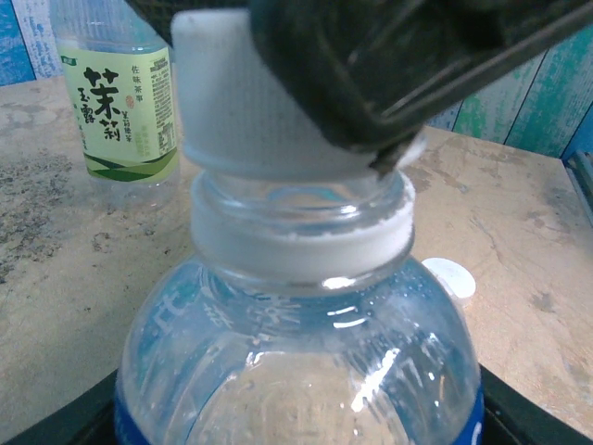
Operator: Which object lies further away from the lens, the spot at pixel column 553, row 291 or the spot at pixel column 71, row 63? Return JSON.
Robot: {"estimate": "spot at pixel column 553, row 291"}
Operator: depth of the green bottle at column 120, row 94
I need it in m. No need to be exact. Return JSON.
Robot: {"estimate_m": 0.22}
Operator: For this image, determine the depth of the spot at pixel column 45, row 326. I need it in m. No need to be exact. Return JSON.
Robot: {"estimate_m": 0.19}
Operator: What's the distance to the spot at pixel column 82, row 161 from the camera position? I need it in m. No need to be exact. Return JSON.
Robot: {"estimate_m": 0.34}
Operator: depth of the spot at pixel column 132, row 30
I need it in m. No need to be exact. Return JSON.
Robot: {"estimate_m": 0.21}
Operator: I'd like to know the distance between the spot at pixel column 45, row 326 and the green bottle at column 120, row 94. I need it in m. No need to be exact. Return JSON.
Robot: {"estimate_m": 0.14}
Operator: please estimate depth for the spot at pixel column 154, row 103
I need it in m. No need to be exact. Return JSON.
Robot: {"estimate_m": 0.24}
